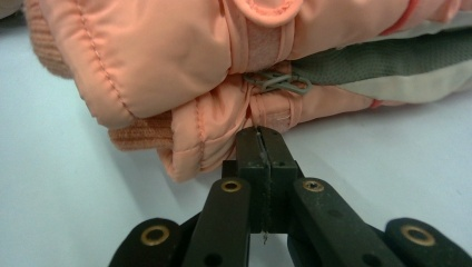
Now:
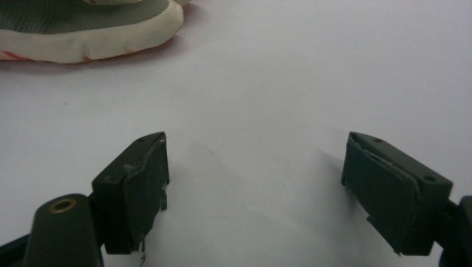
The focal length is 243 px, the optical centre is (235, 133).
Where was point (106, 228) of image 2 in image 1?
on the gripper
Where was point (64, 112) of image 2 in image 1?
[353, 134]
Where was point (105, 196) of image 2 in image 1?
on the gripper
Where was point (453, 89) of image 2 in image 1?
out of view
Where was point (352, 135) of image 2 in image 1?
on the gripper
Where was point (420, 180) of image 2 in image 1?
on the gripper
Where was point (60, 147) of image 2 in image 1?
[356, 172]
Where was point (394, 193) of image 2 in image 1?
on the gripper
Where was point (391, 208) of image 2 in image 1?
on the gripper
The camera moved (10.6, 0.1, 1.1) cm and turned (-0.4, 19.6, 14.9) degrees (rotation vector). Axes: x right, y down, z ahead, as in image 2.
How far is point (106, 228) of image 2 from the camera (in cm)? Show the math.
Same point in image 1: it moves with the camera, so can't triangulate
Estimated depth ~ 6.3 cm
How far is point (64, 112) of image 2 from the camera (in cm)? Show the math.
Same point in image 1: (353, 134)
Lens distortion: small
With the camera's turn undone = (353, 134) rotated by (0.4, -19.6, -14.9) degrees = (259, 115)
Shift in x = 259 - 64 = 195 px
Pixels from centre = 259 - 235 = 24 px
Depth = (focal length * move right - pixels from centre * move ahead) / shift = (243 * 10.6 - 24 * 1.1) / 195 = (2575.8 - 26.4) / 195 = 2549.4 / 195 = 13.1 cm
